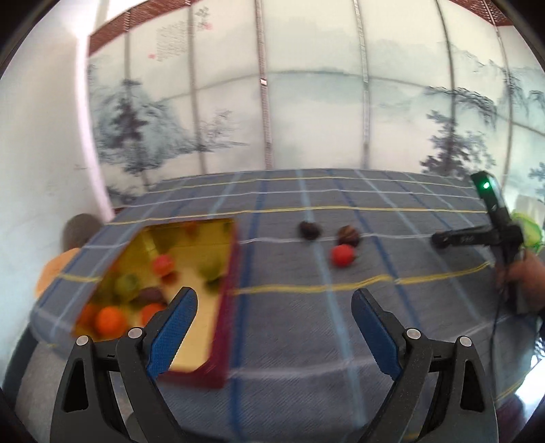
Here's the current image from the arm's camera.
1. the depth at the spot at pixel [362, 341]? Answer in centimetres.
17.5
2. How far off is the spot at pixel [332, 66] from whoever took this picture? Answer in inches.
28.9
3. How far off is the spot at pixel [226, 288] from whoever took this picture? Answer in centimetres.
19.6
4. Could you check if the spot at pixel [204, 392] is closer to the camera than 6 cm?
No.
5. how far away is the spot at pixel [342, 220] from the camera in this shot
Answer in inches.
15.1
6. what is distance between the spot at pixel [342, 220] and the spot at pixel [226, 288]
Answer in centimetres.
27.0
